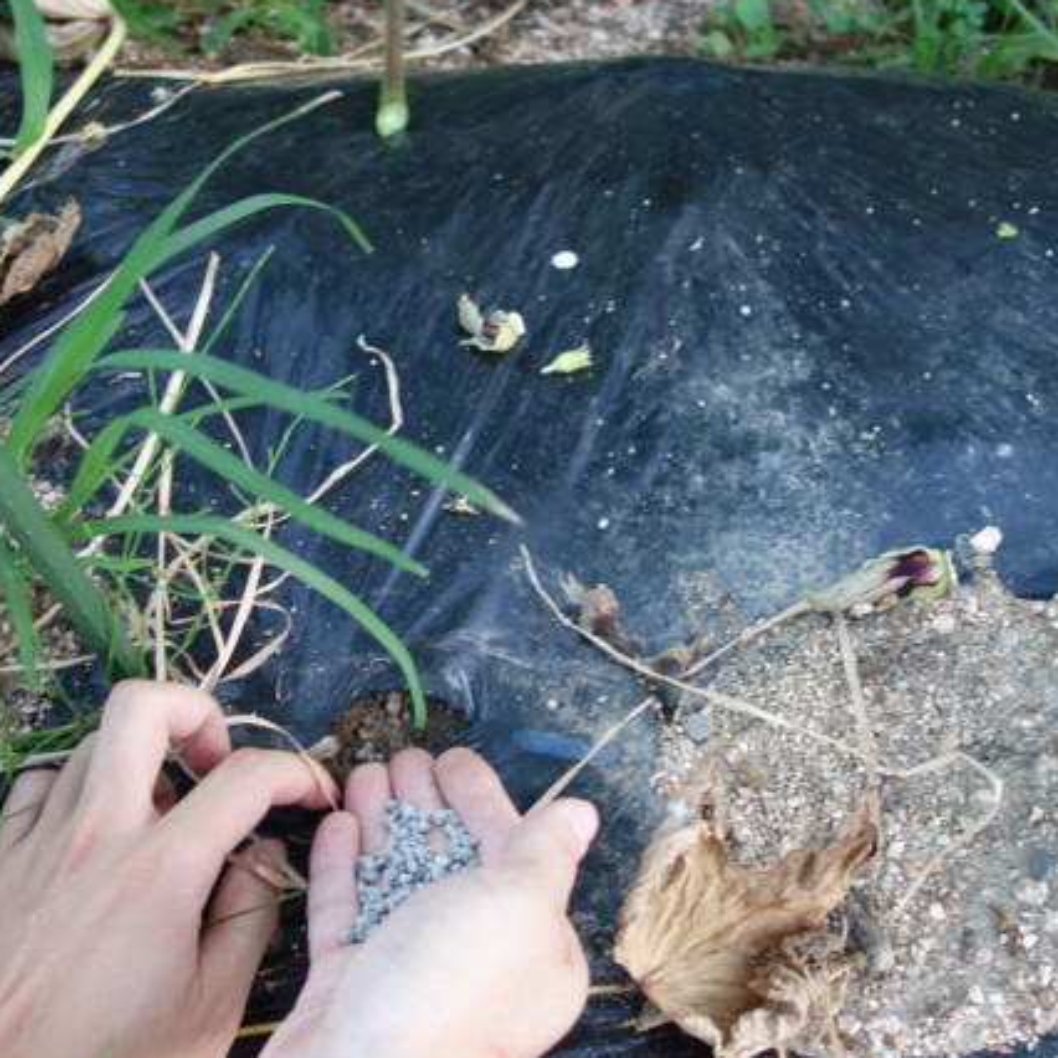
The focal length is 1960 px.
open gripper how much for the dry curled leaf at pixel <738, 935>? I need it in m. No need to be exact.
around 0.09m
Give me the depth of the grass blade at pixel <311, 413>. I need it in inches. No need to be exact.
around 29in
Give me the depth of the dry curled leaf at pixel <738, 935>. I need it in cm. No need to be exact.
around 77cm
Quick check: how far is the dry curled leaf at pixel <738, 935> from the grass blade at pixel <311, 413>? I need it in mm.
around 265mm
